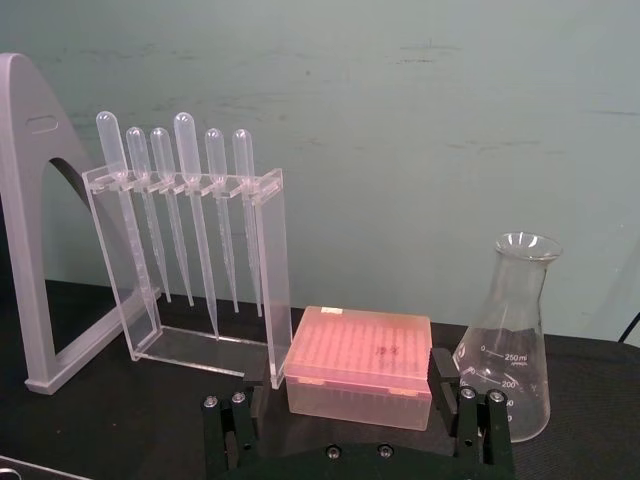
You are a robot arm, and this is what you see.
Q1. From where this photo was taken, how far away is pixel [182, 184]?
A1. 30.5 cm

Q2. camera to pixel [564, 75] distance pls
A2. 56.1 cm

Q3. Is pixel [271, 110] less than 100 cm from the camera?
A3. Yes

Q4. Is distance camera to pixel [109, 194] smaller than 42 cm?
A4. Yes

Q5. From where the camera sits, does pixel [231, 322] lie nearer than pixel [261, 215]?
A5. No

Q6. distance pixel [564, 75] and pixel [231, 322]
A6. 57.1 cm

